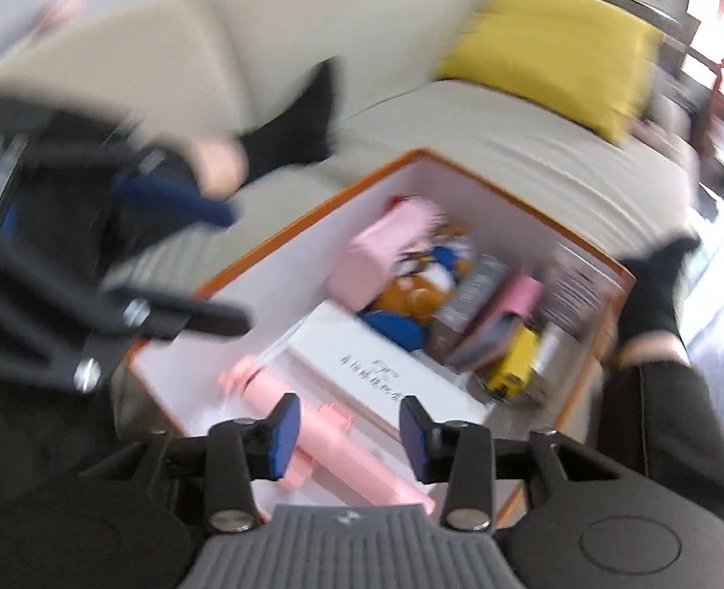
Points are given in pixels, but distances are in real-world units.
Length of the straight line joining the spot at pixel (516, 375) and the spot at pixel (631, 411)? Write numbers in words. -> twelve centimetres
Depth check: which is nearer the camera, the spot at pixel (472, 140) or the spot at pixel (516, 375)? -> the spot at pixel (516, 375)
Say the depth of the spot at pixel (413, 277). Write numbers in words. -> thirty-three centimetres
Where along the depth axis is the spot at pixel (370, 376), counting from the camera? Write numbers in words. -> thirty centimetres
